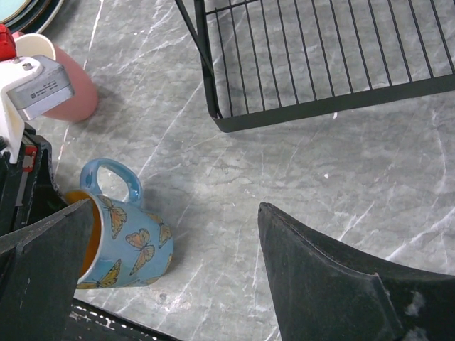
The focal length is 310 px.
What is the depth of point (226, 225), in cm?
34.9
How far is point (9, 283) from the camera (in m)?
0.08
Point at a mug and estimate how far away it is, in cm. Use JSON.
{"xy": [130, 244], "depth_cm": 27.8}
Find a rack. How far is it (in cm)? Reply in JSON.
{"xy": [306, 58], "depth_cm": 35.0}
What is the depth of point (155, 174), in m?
0.38
